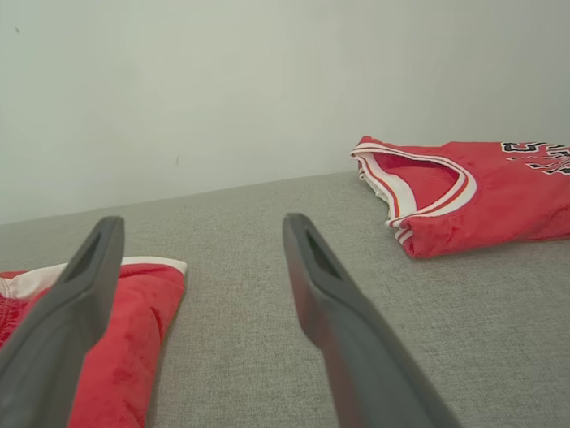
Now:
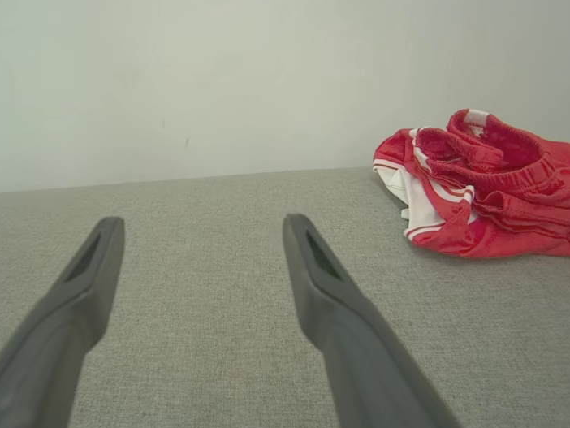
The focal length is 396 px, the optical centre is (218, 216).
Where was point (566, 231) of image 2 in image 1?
[557, 219]
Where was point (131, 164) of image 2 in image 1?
[124, 187]
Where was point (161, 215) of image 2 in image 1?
[150, 236]
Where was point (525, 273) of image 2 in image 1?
[519, 265]
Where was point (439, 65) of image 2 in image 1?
[420, 63]
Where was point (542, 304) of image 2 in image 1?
[538, 295]
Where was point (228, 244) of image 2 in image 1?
[216, 260]
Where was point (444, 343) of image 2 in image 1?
[438, 345]
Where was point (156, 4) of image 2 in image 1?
[134, 29]
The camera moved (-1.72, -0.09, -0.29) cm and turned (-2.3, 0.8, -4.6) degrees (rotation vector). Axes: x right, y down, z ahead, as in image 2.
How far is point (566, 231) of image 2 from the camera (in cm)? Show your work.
Match in image 1: (557, 219)
Lens distortion: too large to triangulate
Depth by eye ≈ 28.3 cm
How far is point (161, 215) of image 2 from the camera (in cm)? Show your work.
Match in image 1: (150, 236)
Lens distortion: small
Without the rotation = (150, 236) rotated by (2.3, -0.8, 4.6) degrees = (144, 214)
Parallax in x = 144 - 161 = -17 px
Pixels from centre = 144 - 218 = -74 px
Depth = (focal length · move right - pixels from centre · move ahead) / parallax = (396 · (-1.72) - (-74) · (-0.29)) / (-17) = (-681.12 - 21.46) / (-17) = -702.58 / (-17) = 41.3 cm
